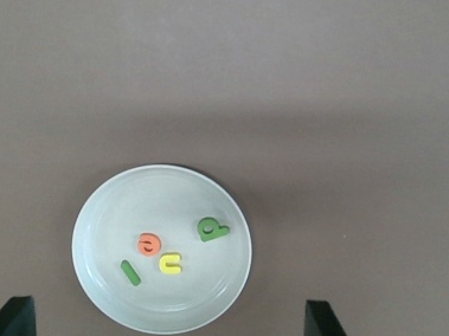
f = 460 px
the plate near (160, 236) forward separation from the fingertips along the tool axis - 35.1 centimeters
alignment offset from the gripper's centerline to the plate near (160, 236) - 3.6 centimeters left / 8.8 centimeters down
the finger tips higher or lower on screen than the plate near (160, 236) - lower
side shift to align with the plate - 3.6 centimeters left
